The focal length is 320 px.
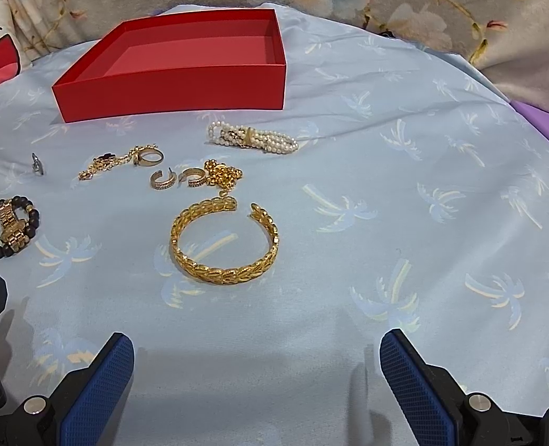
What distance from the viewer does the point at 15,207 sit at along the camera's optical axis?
0.613 feet

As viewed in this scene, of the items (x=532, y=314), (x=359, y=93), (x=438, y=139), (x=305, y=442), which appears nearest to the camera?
(x=305, y=442)

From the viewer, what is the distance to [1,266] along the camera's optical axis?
149mm

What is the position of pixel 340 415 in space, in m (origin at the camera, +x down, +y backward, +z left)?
(0.076, -0.112, -0.027)

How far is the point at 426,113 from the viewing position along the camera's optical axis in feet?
1.066

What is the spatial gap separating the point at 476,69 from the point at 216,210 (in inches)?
22.22

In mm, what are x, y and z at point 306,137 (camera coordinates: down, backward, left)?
(-74, -274, -28)

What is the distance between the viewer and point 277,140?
9.96 inches

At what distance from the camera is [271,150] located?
248 mm

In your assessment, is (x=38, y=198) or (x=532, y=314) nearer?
(x=532, y=314)

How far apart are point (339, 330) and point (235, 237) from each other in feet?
0.251

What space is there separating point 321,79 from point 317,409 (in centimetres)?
36.6

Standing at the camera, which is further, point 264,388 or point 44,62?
point 44,62

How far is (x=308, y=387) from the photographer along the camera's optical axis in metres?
0.120

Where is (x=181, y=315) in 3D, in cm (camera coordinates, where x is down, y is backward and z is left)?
(4.2, -14.2, 4.3)

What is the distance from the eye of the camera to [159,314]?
0.140 m

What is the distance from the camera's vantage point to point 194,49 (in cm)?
42.1

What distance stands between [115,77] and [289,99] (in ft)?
0.589

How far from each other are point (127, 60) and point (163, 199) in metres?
0.339

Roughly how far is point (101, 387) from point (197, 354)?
0.175 feet

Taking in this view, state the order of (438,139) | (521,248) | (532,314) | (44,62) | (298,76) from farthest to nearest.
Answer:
1. (44,62)
2. (298,76)
3. (438,139)
4. (521,248)
5. (532,314)

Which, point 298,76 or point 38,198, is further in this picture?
point 298,76

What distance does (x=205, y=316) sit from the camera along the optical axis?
5.60 inches
